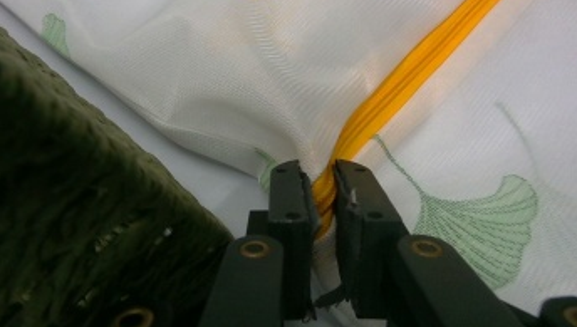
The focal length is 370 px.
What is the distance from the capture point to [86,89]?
0.158 m

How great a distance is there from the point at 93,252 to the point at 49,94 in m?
0.030

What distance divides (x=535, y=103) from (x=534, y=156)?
0.022 metres

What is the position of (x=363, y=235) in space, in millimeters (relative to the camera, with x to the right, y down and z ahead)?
(15, 15, 75)

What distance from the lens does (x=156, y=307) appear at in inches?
2.30

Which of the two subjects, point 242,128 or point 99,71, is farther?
point 99,71

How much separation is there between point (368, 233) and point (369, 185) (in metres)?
0.019

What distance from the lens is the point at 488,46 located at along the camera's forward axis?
0.139 meters

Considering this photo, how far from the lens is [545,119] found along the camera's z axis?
127 mm

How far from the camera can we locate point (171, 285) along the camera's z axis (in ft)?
0.276

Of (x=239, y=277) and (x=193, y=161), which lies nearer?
(x=239, y=277)

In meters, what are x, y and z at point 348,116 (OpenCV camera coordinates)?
(0.020, -0.016, 0.125)

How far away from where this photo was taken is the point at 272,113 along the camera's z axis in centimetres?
11.9

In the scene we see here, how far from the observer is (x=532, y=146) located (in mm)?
124

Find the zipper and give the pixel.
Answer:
[401, 72]

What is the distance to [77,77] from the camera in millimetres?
161

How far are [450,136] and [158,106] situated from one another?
0.105m

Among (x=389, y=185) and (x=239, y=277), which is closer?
(x=239, y=277)
